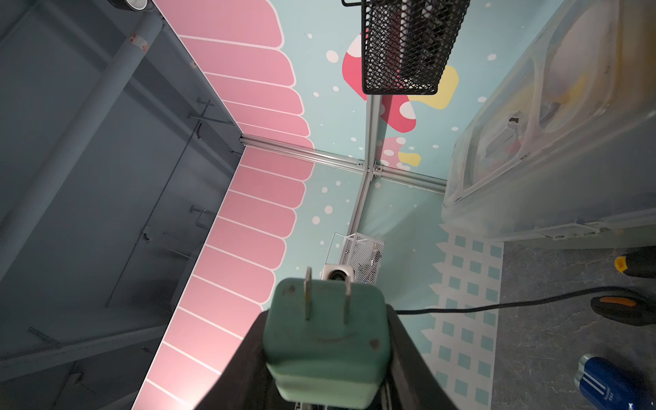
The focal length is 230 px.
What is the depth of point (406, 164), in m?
0.757
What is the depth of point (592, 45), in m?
0.187
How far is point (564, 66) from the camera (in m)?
0.217
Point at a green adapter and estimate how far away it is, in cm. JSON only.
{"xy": [326, 329], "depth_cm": 7.4}
